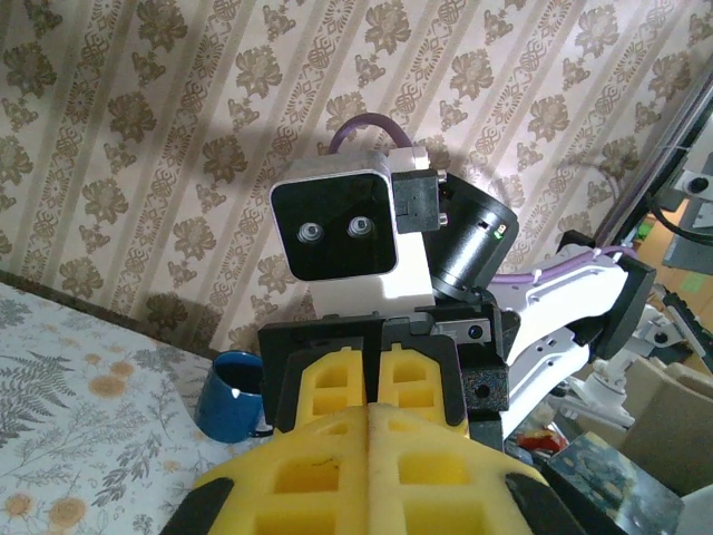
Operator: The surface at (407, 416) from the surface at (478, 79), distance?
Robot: Close to 0.663m.
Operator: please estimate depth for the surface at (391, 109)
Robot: Depth: 0.648m.
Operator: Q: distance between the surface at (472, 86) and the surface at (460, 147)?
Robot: It's about 0.090m.
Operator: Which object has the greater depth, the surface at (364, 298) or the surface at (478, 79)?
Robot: The surface at (478, 79) is further away.
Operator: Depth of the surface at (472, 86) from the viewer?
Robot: Depth: 0.647m.
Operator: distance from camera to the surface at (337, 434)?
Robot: 0.080m or so.
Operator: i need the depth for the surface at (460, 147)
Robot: The camera is 0.673m from the surface at (460, 147).
